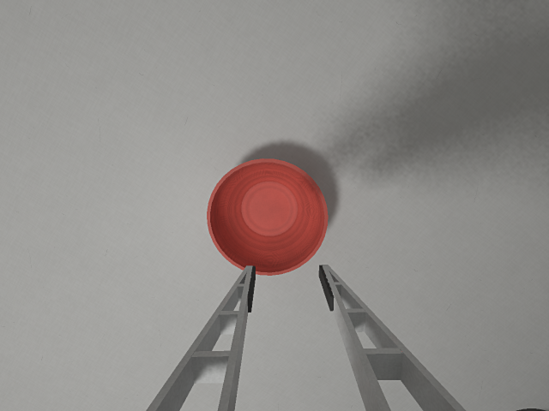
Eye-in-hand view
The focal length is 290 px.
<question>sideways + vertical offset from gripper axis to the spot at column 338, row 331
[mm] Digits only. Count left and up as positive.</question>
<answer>-65, -138</answer>
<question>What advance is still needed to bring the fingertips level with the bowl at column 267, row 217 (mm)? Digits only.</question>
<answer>131</answer>
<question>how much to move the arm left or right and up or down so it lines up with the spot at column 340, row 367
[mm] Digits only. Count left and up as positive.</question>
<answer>-69, -185</answer>
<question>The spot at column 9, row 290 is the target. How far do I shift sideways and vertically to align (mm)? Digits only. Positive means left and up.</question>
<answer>308, -95</answer>
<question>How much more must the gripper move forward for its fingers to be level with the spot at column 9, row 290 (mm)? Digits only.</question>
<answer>147</answer>
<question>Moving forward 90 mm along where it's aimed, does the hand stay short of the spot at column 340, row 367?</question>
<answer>Yes</answer>
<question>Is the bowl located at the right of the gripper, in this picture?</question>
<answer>No</answer>
